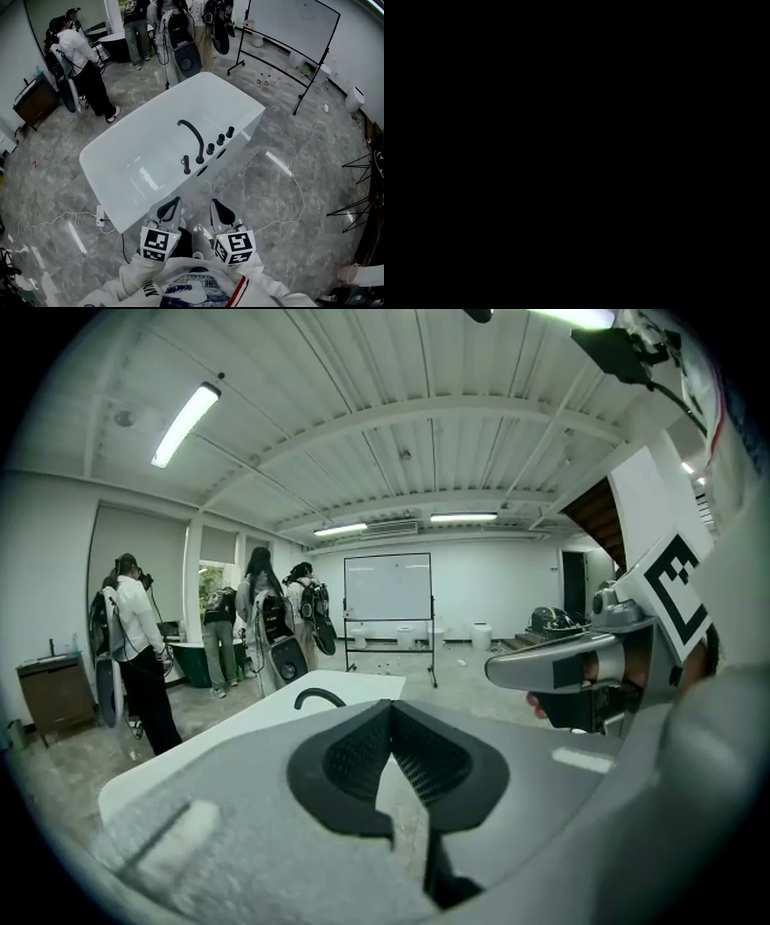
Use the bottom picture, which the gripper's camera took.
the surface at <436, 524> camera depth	150.7 inches
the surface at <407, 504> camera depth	106.1 inches
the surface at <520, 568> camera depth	142.6 inches
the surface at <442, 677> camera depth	92.8 inches
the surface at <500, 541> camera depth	144.6 inches
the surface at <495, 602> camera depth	150.0 inches
